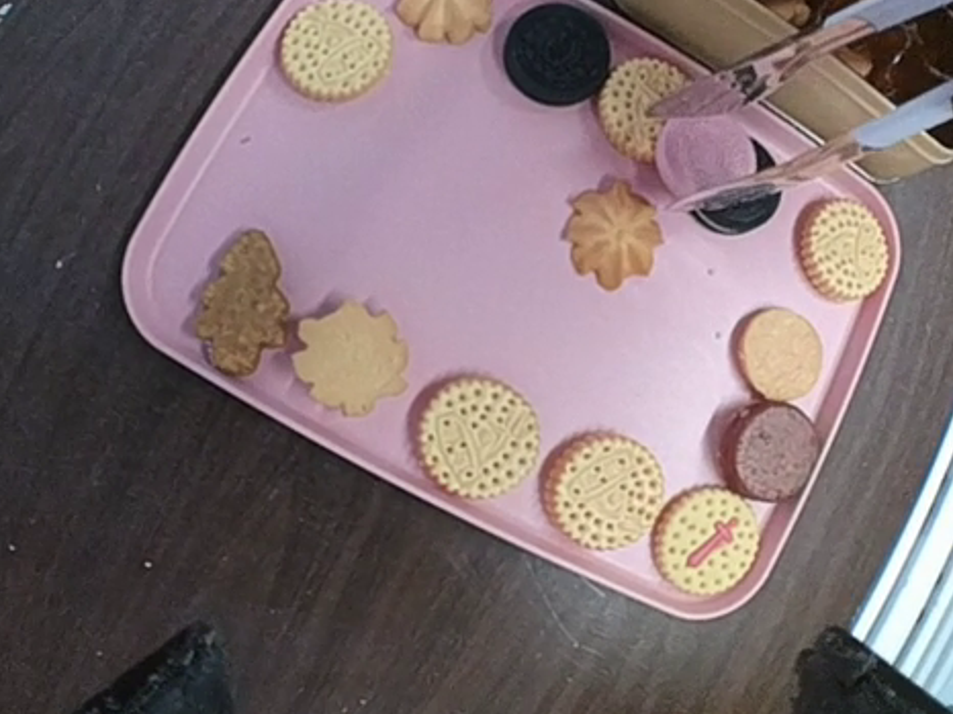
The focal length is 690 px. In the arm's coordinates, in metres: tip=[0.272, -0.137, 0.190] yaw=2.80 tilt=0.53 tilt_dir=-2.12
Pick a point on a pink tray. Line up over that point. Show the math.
Pink tray: pixel (416, 197)
Where the gripper would land: (463, 497)
Offset right in the picture ≈ -0.019 m
Offset up in the picture ≈ 0.120 m
Picture right, in the arm's axes = (cos(yaw), sin(yaw)) = (cos(2.80), sin(2.80)) = (-0.942, 0.335)
Picture up, in the arm's axes = (-sin(yaw), cos(yaw)) = (-0.335, -0.942)
Move = offset right * picture right + offset up * picture up = -0.019 * (-0.942, 0.335) + 0.120 * (-0.335, -0.942) = (-0.022, -0.119) m
New position = tip + move = (0.272, -0.137) + (-0.022, -0.119) = (0.250, -0.256) m
Distance to move = sqrt((-0.022)^2 + (-0.119)^2) = 0.121 m
Lined up before the move (within 0.02 m)? 0.121 >= 0.02, so no
